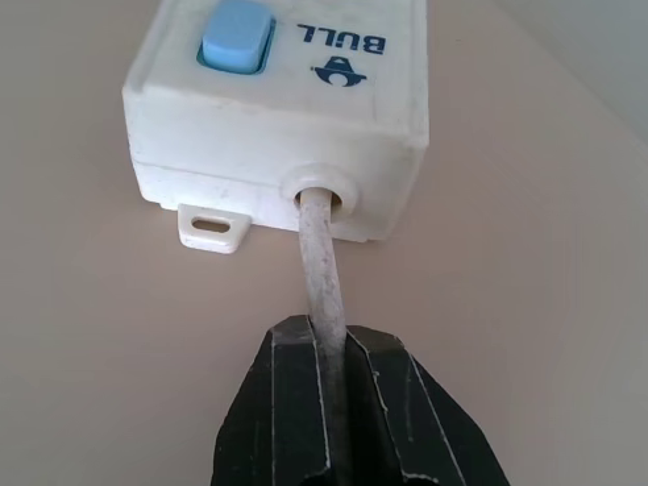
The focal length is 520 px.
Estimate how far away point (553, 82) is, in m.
0.190
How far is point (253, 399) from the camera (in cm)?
6.9
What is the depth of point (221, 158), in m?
0.112
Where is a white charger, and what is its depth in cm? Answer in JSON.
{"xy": [275, 83], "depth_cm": 10.5}
